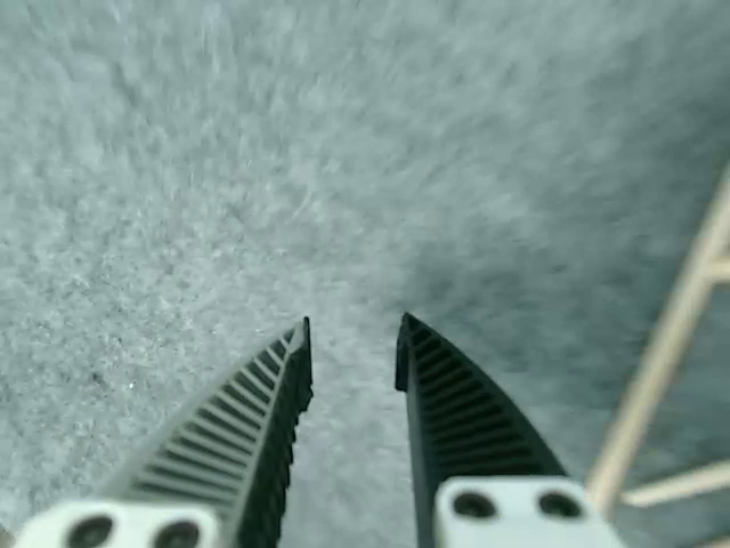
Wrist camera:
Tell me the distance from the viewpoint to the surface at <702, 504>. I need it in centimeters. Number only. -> 15.8
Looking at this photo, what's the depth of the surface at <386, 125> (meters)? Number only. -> 0.165
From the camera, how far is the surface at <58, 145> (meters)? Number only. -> 0.186
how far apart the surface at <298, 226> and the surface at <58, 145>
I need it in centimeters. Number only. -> 9.3
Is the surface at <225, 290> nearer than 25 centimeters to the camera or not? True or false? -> True
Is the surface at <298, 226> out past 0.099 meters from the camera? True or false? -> True
